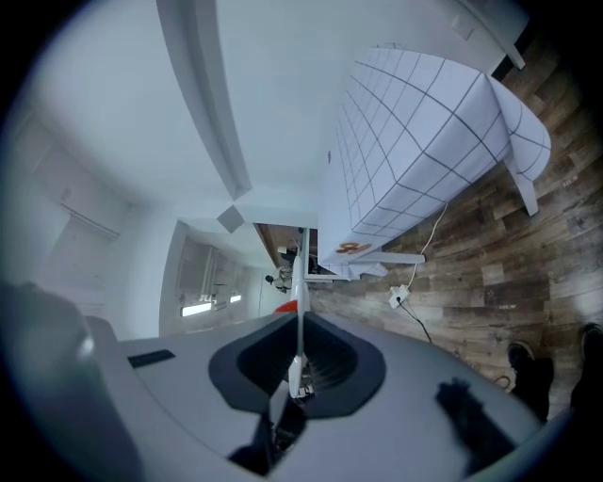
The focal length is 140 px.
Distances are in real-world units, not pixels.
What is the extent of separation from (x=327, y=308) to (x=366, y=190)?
3.043 meters

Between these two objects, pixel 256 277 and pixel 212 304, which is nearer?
pixel 212 304

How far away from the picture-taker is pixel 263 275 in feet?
17.128

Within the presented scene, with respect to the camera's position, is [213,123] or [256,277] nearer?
[213,123]

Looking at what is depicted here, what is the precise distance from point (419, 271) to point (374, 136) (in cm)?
97.8

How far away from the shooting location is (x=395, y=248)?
1.115 m

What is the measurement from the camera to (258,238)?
2275 millimetres

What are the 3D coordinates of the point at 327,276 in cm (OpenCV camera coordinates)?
(27.4, 42.7, 160.0)

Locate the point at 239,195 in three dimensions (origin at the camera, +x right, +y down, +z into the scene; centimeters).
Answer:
(-59.5, -41.1, 123.4)

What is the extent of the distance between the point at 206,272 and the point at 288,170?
9.778 feet

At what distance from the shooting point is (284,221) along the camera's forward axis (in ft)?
4.951

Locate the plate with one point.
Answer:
(285, 308)

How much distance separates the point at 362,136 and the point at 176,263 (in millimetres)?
1833

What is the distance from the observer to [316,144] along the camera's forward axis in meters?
0.804

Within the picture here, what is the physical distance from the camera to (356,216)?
0.342 meters

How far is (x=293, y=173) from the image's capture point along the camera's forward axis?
1069 millimetres

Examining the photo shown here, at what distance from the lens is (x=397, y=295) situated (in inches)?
38.01

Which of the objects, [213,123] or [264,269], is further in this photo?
[264,269]
